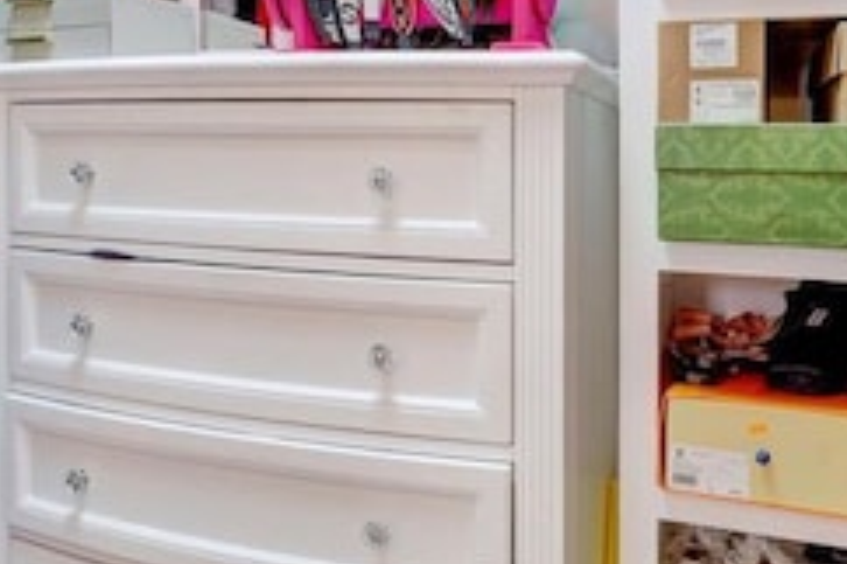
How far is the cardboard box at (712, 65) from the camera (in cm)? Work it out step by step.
Opposite edges: (658, 73), (767, 73)
Physical span ≈ 13.7 cm
Span in pixels = 767 - 658 = 109 px
Focal length ≈ 970 px
Distance = focal length × physical span / span in pixels = 970 × 13.7 / 109 = 121.9 cm
